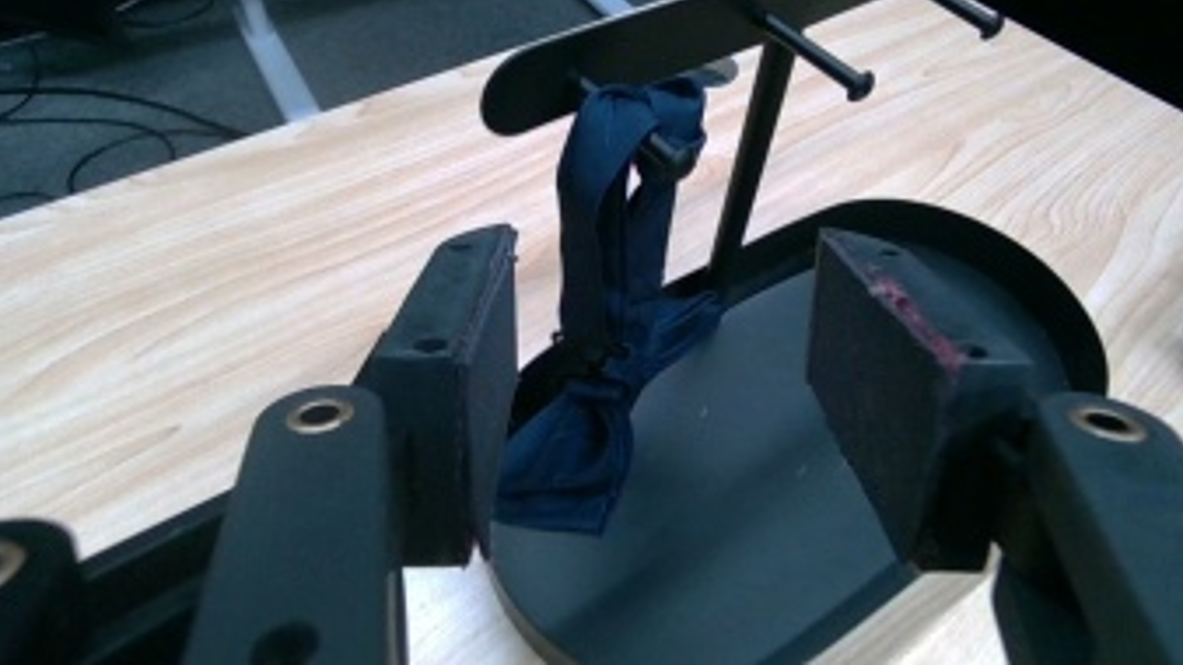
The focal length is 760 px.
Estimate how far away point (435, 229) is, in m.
0.410
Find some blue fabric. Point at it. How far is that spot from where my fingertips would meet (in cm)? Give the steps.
Where the fingertips would meet: pixel (656, 296), depth ≈ 11.4 cm
Blue fabric: pixel (631, 327), depth ≈ 21.6 cm
Ahead = object depth − fingertip depth = 21.6 − 11.4 = 10.2 cm
Right of the fingertips ≈ 0.2 cm
Down from the fingertips ≈ 1.6 cm
Total distance = √(ahead² + right² + down²) = √(10.2² + 0.2² + 1.6²) = 10.3 cm
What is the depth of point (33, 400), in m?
0.330
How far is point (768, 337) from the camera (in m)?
0.366
